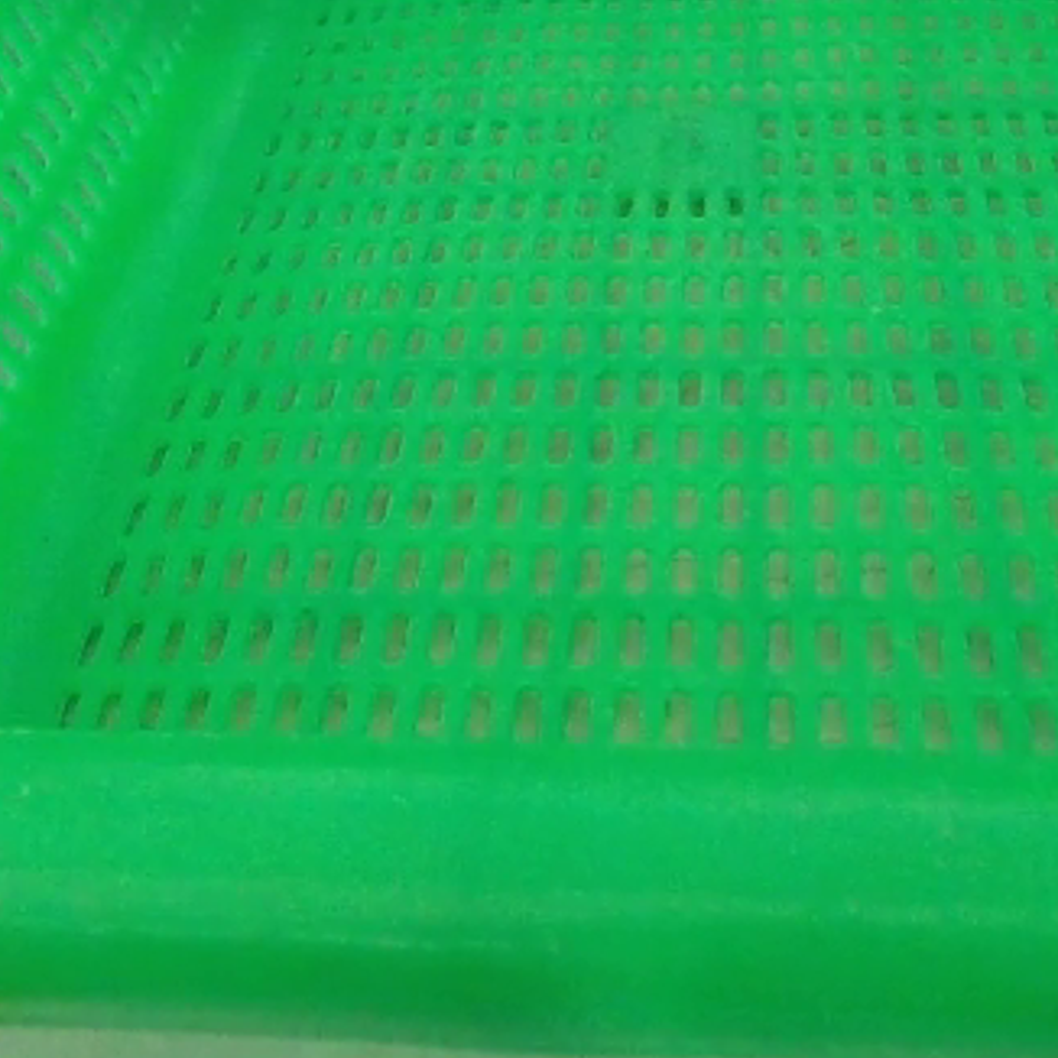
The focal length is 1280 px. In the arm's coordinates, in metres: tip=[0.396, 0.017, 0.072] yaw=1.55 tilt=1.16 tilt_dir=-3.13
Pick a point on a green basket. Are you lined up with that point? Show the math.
Green basket: pixel (748, 394)
Spot straight below the gripper: (605, 994)
Error right in the image ≈ 0.022 m
Error up in the image ≈ 0.117 m
Image right, in the arm's axes = (cos(yaw), sin(yaw)) = (cos(1.55), sin(1.55)) = (0.021, 1.000)
Image up, in the arm's axes = (-sin(yaw), cos(yaw)) = (-1.000, 0.021)
Move = error right * image right + error up * image up = 0.022 * (0.021, 1.000) + 0.117 * (-1.000, 0.021) = (-0.117, 0.024) m
Target = tip + move = (0.396, 0.017) + (-0.117, 0.024) = (0.279, 0.041) m
Length of the move = sqrt((-0.117)^2 + 0.024^2) = 0.119 m
Lined up (within 0.02 m)? 0.119 >= 0.02, so no
